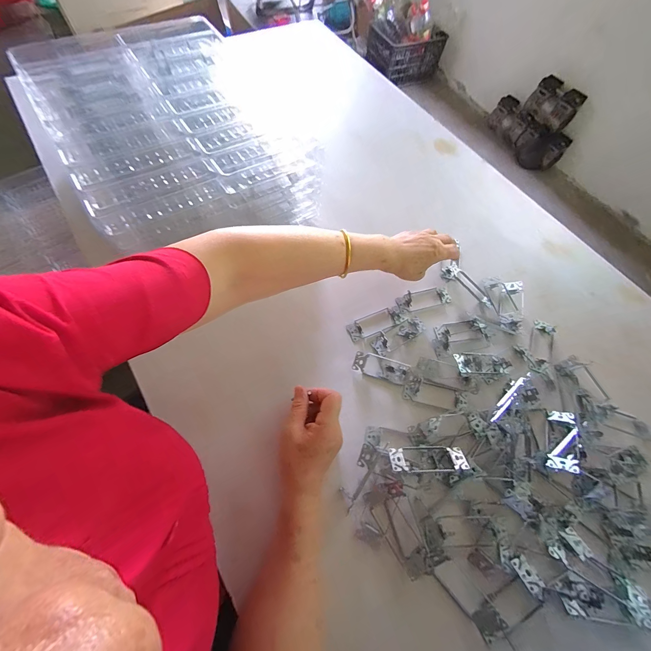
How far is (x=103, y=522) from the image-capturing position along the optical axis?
0.675ft

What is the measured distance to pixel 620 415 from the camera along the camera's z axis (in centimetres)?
49.1

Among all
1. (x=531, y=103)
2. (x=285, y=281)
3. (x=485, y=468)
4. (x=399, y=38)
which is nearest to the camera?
(x=285, y=281)

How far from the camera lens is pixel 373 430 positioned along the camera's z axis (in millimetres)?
444

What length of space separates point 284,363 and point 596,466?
51.2cm

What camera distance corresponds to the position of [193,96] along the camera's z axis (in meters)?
0.53

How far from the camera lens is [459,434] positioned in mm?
431

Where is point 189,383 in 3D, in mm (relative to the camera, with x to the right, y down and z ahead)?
(-212, 91, 451)

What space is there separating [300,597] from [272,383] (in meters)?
0.26

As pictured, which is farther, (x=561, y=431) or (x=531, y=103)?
(x=531, y=103)

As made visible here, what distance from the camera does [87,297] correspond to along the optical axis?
0.21 metres

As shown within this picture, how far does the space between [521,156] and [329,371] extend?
2.39m

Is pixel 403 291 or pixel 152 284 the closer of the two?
pixel 152 284

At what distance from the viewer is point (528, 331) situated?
536mm

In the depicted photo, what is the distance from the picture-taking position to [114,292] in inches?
9.04

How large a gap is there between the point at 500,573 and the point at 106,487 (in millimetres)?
469

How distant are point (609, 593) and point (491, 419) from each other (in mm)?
237

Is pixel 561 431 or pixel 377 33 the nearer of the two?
pixel 561 431

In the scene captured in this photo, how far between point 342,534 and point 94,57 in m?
0.87

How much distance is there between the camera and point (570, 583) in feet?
1.23

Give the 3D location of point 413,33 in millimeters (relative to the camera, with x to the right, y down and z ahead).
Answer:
(599, -1983, 1956)

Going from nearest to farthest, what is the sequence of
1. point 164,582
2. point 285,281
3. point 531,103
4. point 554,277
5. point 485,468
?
point 164,582 → point 285,281 → point 485,468 → point 554,277 → point 531,103

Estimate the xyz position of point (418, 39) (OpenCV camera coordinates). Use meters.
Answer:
(0.642, -1.969, 1.985)
